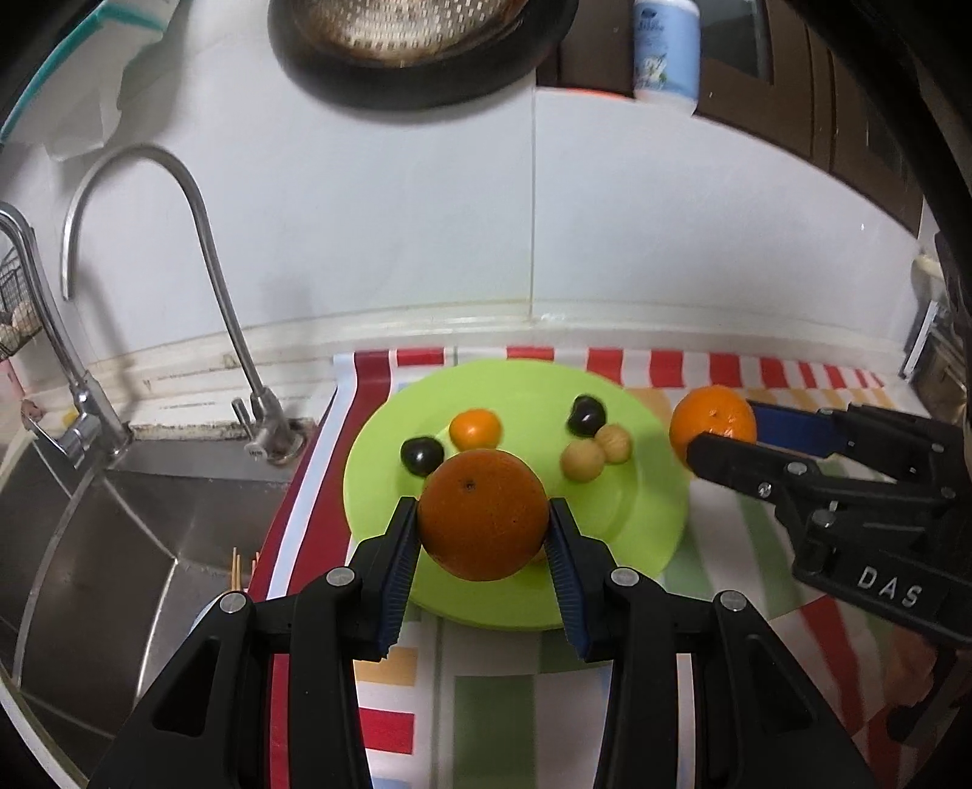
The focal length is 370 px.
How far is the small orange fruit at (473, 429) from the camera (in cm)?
24.7
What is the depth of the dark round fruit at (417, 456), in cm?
23.2
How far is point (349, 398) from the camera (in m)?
0.315
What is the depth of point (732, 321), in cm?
31.7
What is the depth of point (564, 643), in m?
0.156
